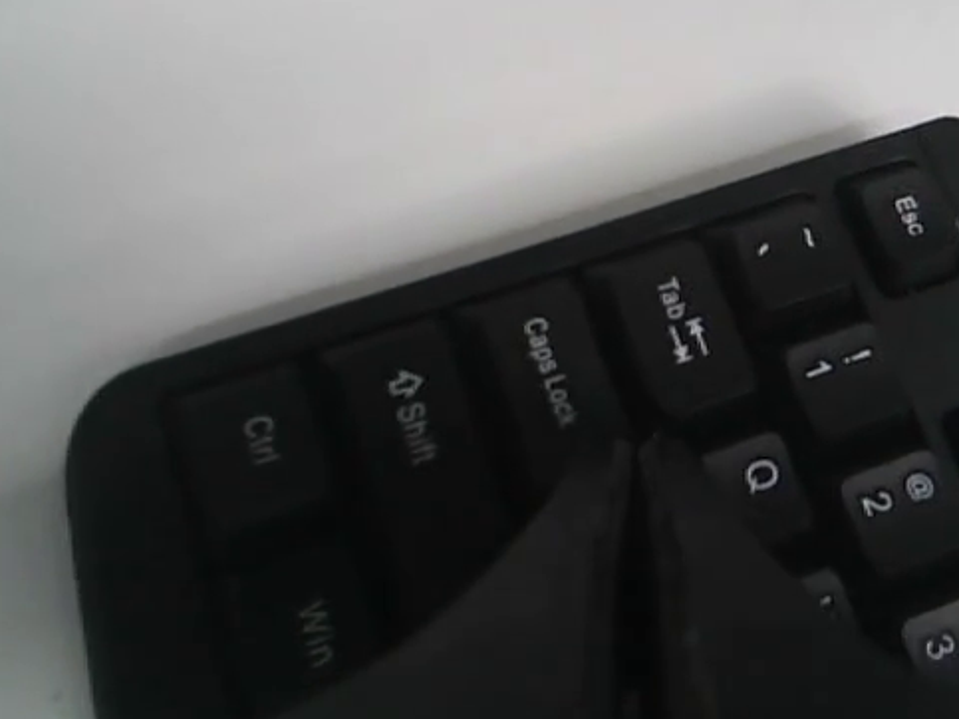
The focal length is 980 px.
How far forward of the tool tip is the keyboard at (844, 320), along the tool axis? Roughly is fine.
3 centimetres.

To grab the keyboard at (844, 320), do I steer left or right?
Right.

